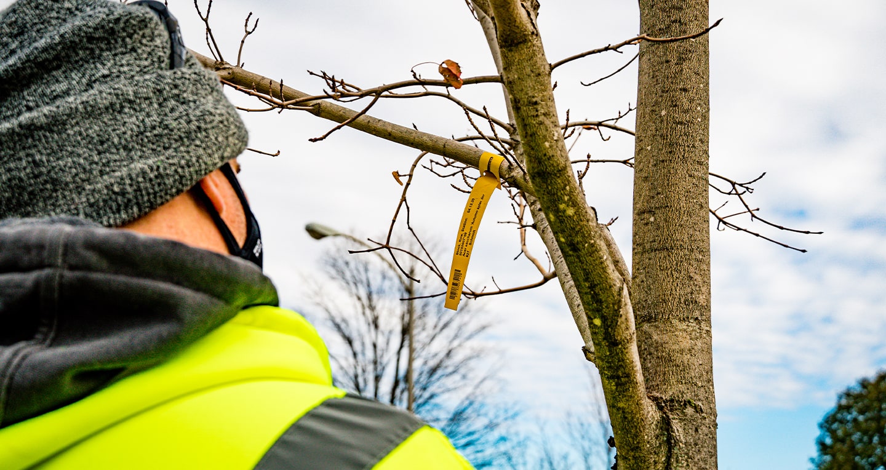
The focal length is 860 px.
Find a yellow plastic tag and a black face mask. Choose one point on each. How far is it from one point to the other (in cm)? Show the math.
Yellow plastic tag: pixel (472, 225), depth ≈ 121.5 cm
Black face mask: pixel (251, 223), depth ≈ 76.3 cm
Offset across the image ≈ 21.2 cm
Depth offset = 121.5 - 76.3 = 45.2 cm
Distance = √(offset across the image² + depth offset²) = √(21.2² + 45.2²) = 49.9 cm
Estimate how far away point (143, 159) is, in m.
0.68
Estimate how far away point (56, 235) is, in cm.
60.1
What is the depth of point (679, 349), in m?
1.21
